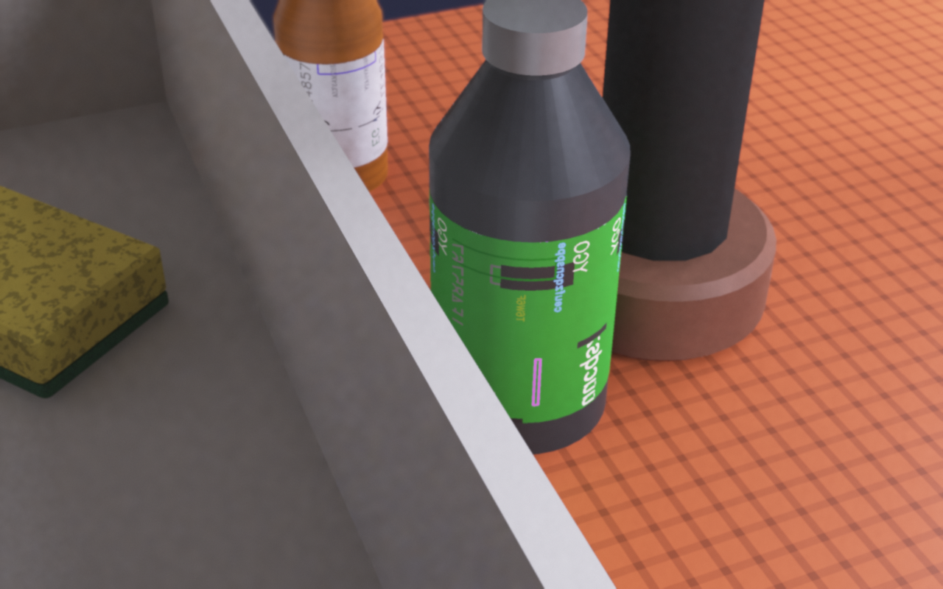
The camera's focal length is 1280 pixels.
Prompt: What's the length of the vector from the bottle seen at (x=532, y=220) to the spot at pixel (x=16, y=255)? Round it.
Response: about 21 cm

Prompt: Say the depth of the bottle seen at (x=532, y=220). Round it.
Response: about 37 cm

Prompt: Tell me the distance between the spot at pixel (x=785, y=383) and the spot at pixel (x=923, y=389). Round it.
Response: about 5 cm

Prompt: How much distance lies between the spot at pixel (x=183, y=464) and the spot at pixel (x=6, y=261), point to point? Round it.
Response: about 11 cm

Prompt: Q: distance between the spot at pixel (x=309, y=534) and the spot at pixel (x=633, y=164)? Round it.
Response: about 17 cm

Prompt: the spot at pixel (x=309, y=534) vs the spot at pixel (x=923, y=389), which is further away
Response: the spot at pixel (x=923, y=389)

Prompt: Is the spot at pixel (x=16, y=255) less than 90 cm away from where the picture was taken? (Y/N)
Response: Y

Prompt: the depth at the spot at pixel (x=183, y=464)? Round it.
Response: about 42 cm

